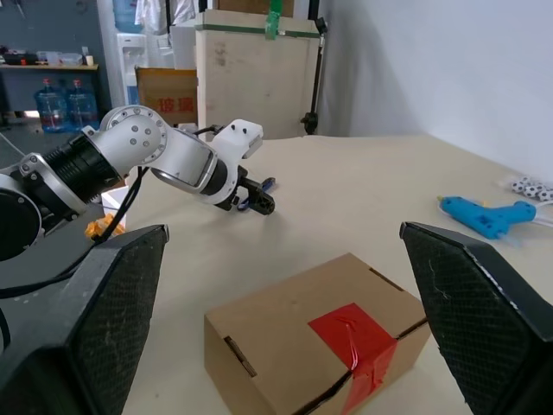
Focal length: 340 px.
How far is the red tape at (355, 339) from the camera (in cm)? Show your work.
True size ≈ 5.9 cm
Endpoints: (343, 307), (374, 390)
Apparent size = √((374 - 343)² + (390 - 307)²) = 89 px
Distance from the camera = focal length × true size / apparent size = 340 × 5.9 / 89 = 22.5 cm
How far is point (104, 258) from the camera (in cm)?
7.1
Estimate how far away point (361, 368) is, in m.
0.20
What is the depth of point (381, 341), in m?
0.22
